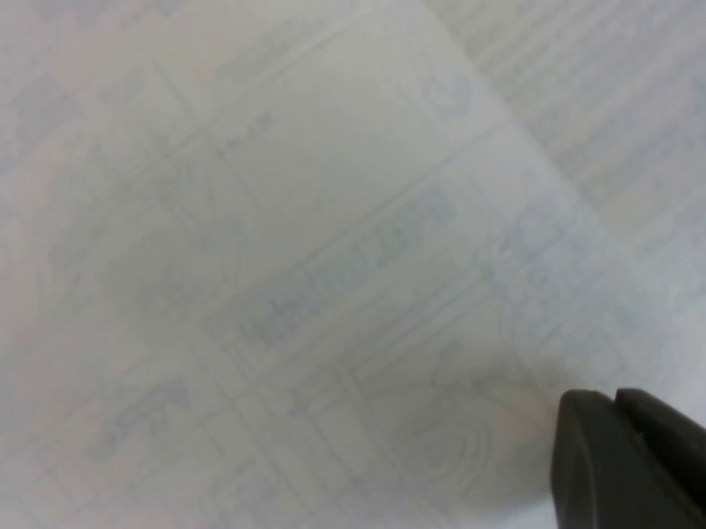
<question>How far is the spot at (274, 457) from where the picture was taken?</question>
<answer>About 6.1 in</answer>
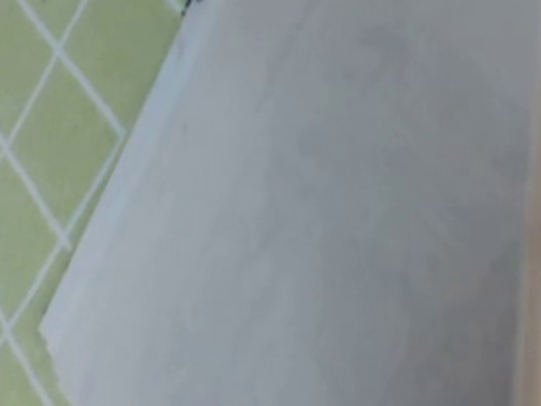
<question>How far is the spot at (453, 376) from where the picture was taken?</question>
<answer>About 8.5 in</answer>
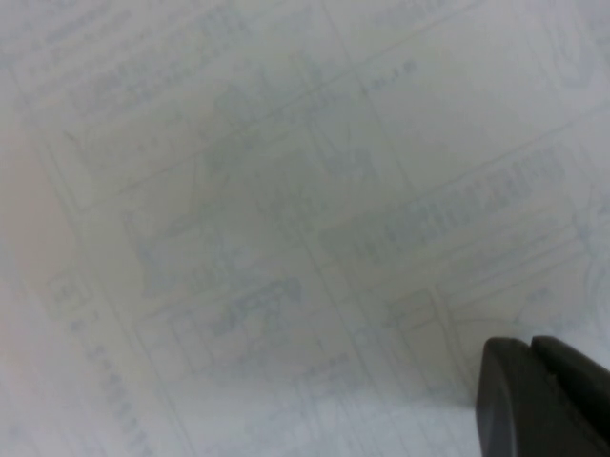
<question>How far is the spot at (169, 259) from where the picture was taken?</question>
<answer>About 5.8 in</answer>
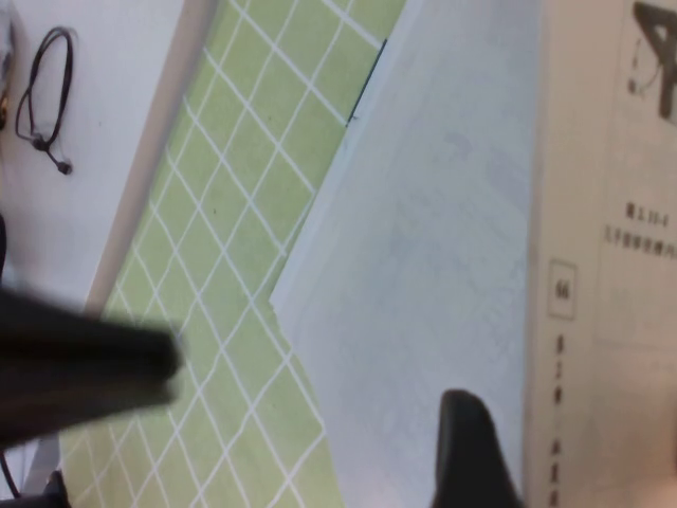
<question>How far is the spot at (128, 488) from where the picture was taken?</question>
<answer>About 19.0 in</answer>
